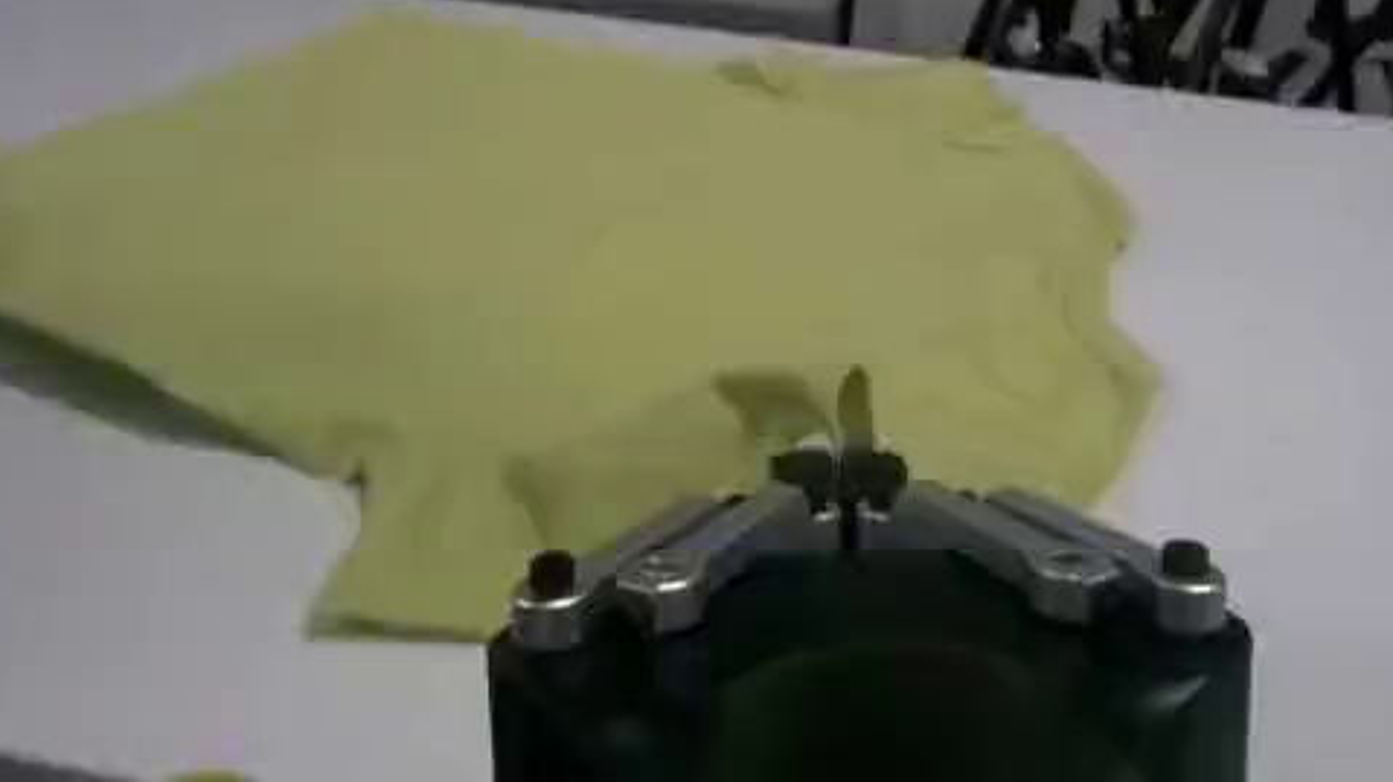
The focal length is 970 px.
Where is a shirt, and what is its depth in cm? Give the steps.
Pixel: (571, 263)
Endpoints: (129, 391), (1103, 176)
Apparent size = √((1103 − 129)² + (391 − 176)²) = 997 px
Physical size ≈ 44.5 cm
Distance = focal length × physical size / apparent size = 970 × 44.5 / 997 = 43.3 cm
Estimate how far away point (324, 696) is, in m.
0.220
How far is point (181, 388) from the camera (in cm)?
30.8
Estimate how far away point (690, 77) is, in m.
0.619
